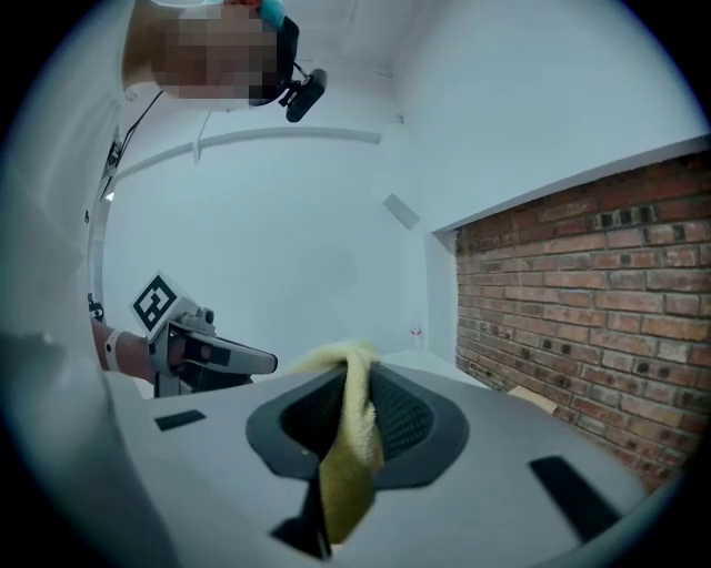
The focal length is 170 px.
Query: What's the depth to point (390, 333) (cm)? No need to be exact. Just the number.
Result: 97
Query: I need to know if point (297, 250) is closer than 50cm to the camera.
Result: no
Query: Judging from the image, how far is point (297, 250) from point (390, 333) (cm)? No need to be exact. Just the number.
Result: 72
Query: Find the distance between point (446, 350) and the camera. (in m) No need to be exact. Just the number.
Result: 0.89
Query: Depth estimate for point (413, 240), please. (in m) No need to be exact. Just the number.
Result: 0.97
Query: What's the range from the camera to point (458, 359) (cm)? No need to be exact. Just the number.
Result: 87
